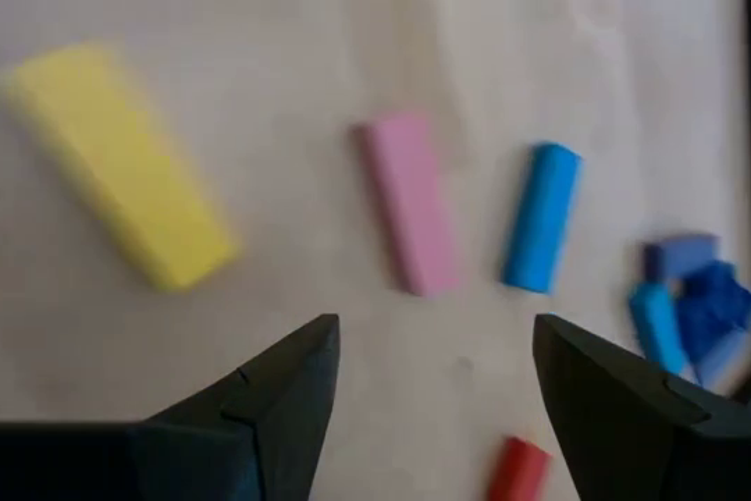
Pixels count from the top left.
Relative to where the gripper currently aims, the yellow bar located at (81, 103) lies 0.096 m to the left and 0.051 m up.
The sideways and vertical offset from the gripper's axis to the red block located at (520, 473) is 0.057 m to the right and 0.139 m down.
Right now, the pink bar located at (397, 134) is 0.095 m from the gripper tips.
